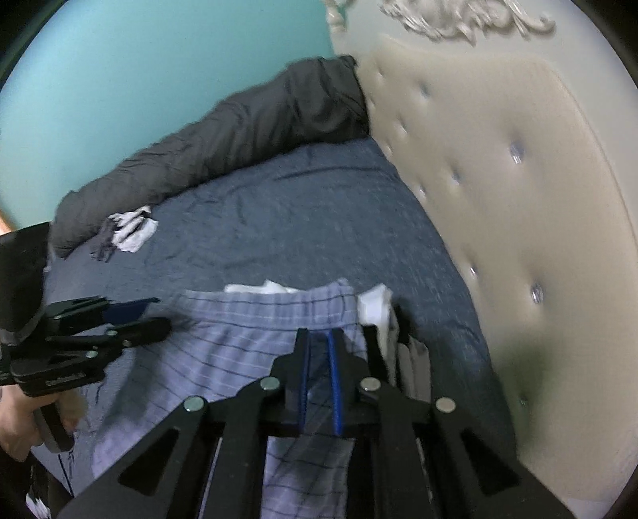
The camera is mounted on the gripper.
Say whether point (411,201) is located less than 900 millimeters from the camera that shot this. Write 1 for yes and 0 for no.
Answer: 1
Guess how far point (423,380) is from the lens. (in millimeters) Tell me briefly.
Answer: In this image, the depth of point (423,380) is roughly 259 millimeters.
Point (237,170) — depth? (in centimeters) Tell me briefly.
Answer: Relative to the camera, point (237,170) sits at a depth of 68.4 centimeters.
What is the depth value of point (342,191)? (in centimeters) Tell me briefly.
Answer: Point (342,191) lies at roughly 49.4 centimeters from the camera.
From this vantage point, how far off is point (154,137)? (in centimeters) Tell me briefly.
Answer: From the viewpoint of this photo, point (154,137) is 74.7 centimeters away.
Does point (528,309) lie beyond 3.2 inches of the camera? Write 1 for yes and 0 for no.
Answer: 1
